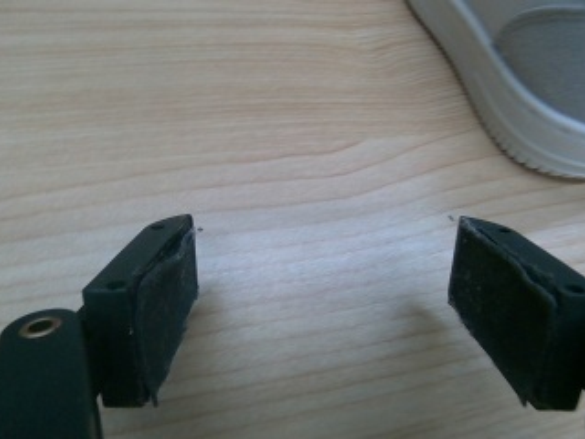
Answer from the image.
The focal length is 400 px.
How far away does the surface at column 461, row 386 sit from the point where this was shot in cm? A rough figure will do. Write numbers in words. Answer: Ten centimetres.
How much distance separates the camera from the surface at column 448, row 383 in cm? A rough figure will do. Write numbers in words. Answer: Ten centimetres.
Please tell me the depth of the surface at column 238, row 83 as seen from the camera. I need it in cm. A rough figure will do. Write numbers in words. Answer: Fifteen centimetres.
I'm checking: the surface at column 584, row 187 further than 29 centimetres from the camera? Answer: No.
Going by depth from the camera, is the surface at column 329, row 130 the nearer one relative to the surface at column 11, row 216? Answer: No.
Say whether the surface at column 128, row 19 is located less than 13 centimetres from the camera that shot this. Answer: No.
